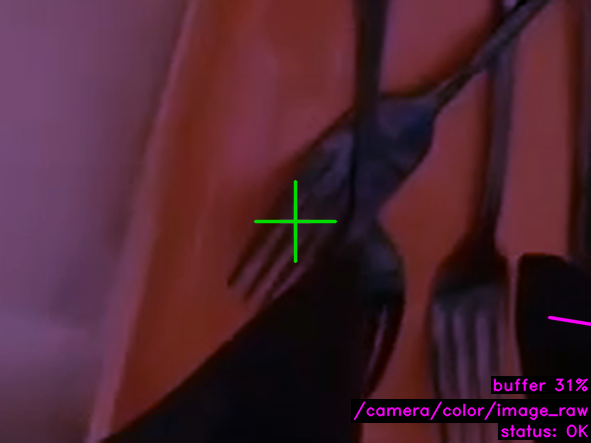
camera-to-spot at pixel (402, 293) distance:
27 cm
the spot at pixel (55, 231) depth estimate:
25 cm
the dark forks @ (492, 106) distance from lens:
26 cm
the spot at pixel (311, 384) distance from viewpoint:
7 cm
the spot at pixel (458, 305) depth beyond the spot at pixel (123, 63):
4 cm
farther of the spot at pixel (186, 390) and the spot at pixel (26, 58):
The spot at pixel (26, 58)
